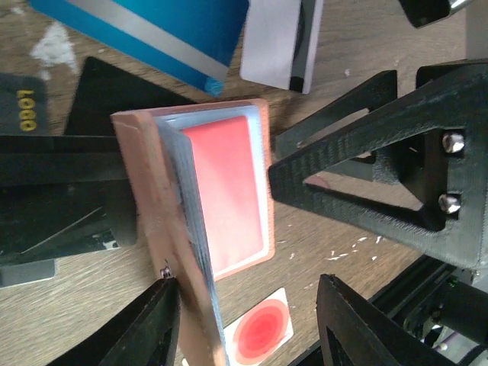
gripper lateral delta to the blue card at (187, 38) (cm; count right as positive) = -2.9
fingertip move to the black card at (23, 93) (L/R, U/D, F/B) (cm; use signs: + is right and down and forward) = -8.6, -5.6, 4.5
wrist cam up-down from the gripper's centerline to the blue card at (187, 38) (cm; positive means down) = -7.6
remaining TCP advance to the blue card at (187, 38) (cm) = 8.6
